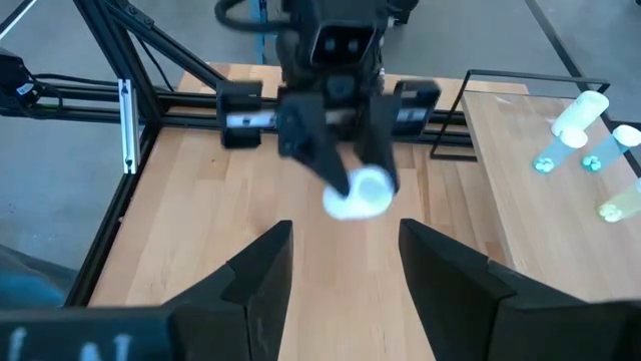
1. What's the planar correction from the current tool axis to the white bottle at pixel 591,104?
32.5 centimetres to the right; 0.3 centimetres up.
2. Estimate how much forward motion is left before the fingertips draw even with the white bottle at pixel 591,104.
30.2 centimetres.
